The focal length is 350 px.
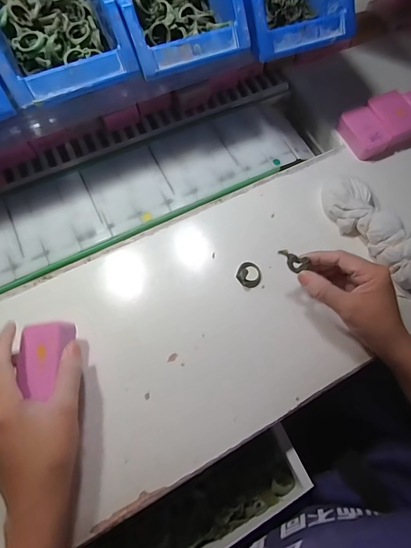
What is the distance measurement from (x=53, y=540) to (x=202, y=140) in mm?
442

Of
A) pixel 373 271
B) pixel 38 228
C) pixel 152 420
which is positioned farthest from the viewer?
pixel 38 228

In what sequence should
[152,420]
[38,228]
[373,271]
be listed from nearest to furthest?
[373,271] < [152,420] < [38,228]

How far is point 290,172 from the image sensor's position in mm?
462

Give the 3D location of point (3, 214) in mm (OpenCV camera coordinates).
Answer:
(-245, -75, 442)

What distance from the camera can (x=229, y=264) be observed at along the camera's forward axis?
420 millimetres

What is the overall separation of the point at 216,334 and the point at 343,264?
6.20 inches

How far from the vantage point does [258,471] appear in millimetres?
420

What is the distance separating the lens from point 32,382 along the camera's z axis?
347 mm

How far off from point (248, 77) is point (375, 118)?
202 millimetres

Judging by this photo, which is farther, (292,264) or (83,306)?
(83,306)

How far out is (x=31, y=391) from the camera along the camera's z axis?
0.344m

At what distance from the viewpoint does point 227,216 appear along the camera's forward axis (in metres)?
0.439

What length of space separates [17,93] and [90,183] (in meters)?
0.141

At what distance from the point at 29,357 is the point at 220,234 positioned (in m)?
0.238

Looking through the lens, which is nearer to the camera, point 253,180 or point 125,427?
point 125,427

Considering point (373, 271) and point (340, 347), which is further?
point (340, 347)

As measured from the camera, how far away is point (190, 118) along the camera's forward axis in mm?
493

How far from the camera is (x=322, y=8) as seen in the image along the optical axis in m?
0.383

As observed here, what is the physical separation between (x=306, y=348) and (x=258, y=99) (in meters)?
0.365

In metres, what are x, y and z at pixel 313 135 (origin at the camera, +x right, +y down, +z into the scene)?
(0.166, -0.213, 0.504)

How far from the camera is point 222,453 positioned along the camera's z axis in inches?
14.16

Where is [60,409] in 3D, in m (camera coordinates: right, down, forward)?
(-0.123, 0.115, 0.324)
